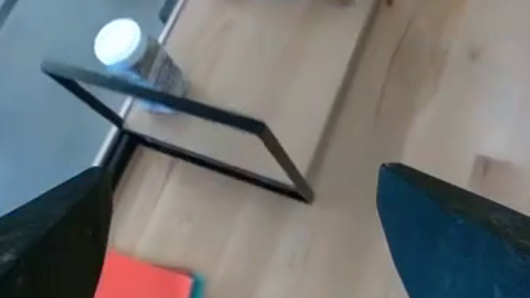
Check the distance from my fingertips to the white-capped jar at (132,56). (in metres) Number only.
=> 0.319
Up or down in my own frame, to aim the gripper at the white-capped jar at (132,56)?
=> down
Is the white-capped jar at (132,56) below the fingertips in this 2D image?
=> no
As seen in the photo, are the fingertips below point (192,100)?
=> yes
